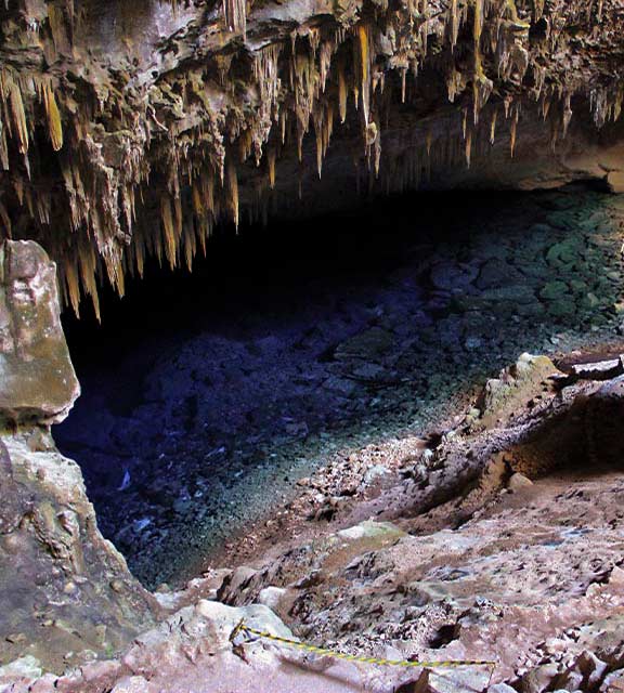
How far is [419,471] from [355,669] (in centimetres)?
386

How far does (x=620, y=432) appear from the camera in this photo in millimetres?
4852

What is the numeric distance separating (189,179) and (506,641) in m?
5.17

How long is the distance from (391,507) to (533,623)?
10.7 ft

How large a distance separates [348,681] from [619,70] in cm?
813

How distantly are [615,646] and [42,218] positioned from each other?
16.1ft

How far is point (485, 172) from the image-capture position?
38.8 feet

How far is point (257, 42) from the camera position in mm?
5301

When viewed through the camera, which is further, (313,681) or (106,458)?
(106,458)

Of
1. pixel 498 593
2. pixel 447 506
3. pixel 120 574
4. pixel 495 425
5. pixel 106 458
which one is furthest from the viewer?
pixel 106 458

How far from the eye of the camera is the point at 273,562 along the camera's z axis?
493cm

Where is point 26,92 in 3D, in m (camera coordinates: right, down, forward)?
(-1.82, -1.62, 4.52)

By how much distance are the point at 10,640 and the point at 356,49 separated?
4.97m

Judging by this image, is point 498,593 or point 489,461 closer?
point 498,593

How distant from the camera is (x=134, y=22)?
15.2 feet

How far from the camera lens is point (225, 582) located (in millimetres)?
4910

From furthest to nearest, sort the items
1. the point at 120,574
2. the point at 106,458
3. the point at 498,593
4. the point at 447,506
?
the point at 106,458 > the point at 447,506 > the point at 120,574 > the point at 498,593

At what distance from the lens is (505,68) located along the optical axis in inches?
291

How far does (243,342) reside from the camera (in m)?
9.38

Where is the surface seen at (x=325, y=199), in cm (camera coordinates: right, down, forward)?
(22, -240, 1156)

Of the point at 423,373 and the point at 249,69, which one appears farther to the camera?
the point at 423,373

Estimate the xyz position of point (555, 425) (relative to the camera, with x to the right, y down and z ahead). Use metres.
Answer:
(1.83, 0.59, 5.32)

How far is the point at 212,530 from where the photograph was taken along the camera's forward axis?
254 inches
